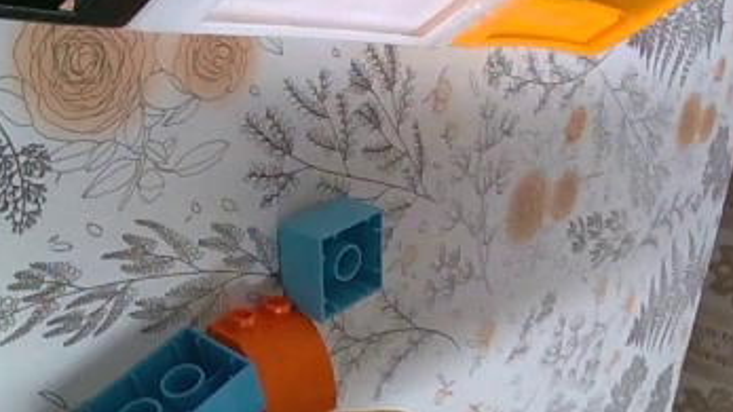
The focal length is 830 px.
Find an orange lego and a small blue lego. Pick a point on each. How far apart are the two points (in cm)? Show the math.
Orange lego: at (282, 345), depth ≈ 26.2 cm
Small blue lego: at (334, 239), depth ≈ 28.1 cm
Offset in the image plane ≈ 3.6 cm
Depth offset = 28.1 - 26.2 = 1.9 cm
Total distance = √(offset in the image plane² + depth offset²) = √(3.6² + 1.9²) = 4.1 cm
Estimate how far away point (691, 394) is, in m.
0.761
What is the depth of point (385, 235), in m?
0.329
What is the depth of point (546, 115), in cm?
40.8
